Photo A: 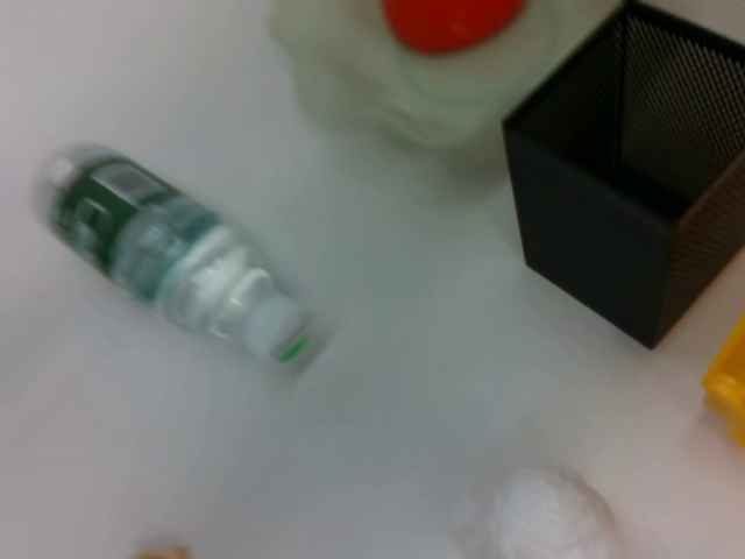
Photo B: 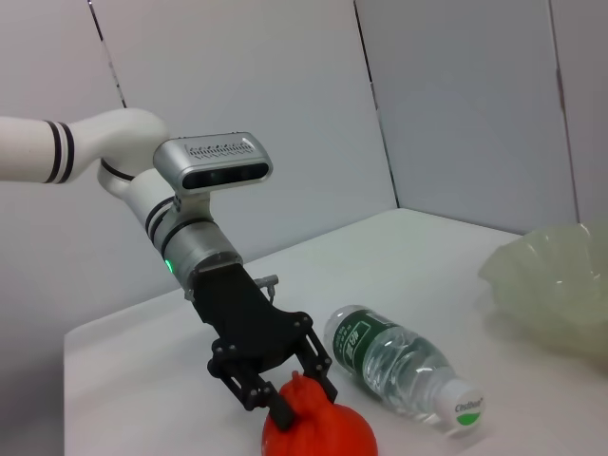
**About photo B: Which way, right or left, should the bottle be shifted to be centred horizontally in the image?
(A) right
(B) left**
B

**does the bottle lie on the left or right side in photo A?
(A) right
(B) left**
B

